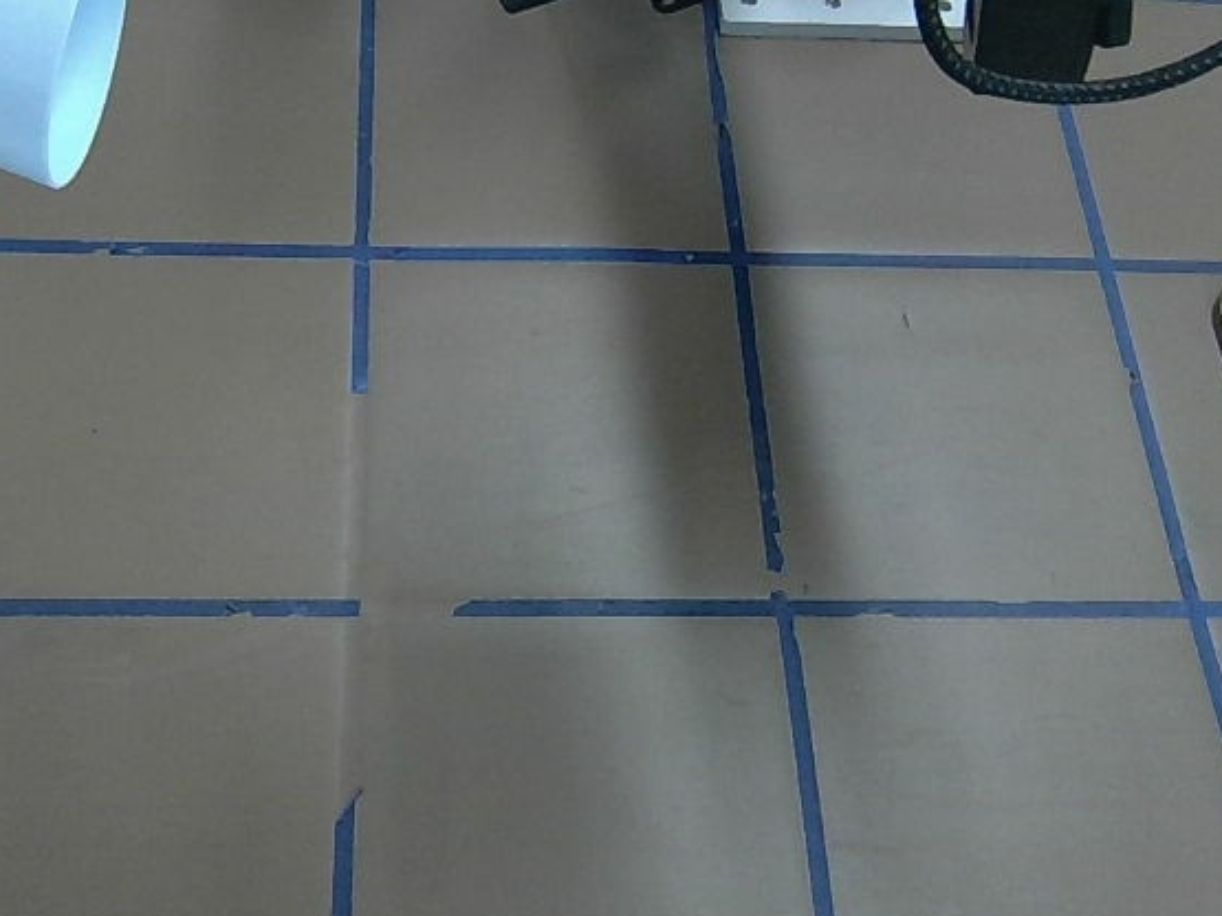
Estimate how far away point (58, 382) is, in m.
0.909
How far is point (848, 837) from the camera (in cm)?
80.1
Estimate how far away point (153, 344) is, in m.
0.930
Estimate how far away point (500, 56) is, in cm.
105.0
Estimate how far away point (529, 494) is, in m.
0.894
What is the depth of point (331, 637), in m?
0.839
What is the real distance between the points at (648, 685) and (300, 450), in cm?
24.2
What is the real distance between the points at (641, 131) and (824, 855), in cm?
48.1
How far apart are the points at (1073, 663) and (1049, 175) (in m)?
0.347
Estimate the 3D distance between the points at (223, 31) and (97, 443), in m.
0.317
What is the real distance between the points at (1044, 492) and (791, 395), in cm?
15.7
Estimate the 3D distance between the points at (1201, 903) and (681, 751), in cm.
27.7
